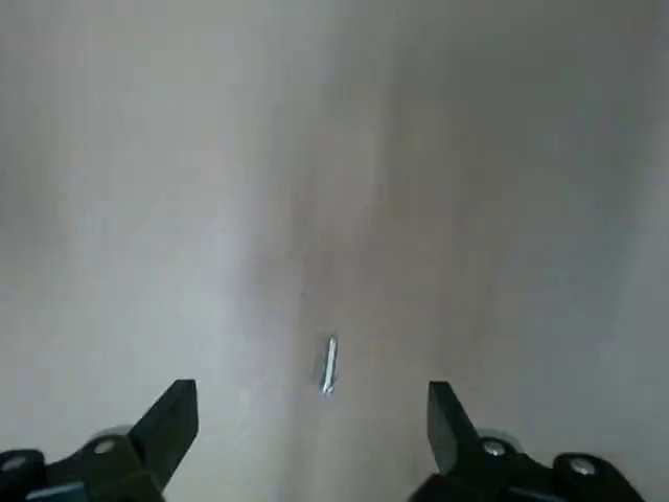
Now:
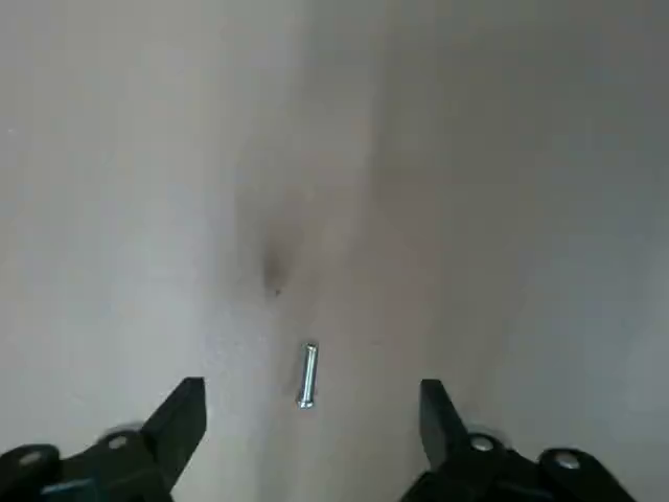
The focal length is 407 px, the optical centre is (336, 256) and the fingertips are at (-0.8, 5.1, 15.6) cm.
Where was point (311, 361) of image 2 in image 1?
[331, 351]
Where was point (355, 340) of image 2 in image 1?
[369, 333]
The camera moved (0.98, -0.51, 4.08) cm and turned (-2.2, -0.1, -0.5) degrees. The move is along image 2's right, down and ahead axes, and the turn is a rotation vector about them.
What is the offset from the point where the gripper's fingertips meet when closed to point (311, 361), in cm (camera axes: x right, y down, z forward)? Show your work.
Same point in image 1: (331, 351)
Lens distortion: small
Corrected for the turn = (331, 351) rotated by (2.2, 0.1, 0.5) degrees = (331, 335)
Shift in y = 335 - 361 = -26 px
Pixels from centre = 335 - 256 = 79 px
Depth = (focal length * move down - pixels from centre * move ahead) / shift = (407 * (-0.51) - 79 * 4.08) / (-26) = (-207.57 - 322.32) / (-26) = -529.89 / (-26) = 20.4 cm
Right of the camera = (x - centre x) * depth / focal length = (311 - 336) * 20.4 / 407 = -1.3 cm
Down from the camera = (y - centre y) * depth / focal length = (361 - 256) * 20.4 / 407 = 5.3 cm
From the fingertips = (right, down, depth) - fingertips = (-1.3, 5.3, 20.4) - (-0.8, 5.1, 15.6) = (-0.5, 0.2, 4.8) cm
Would the fingertips close on that exact spot? no
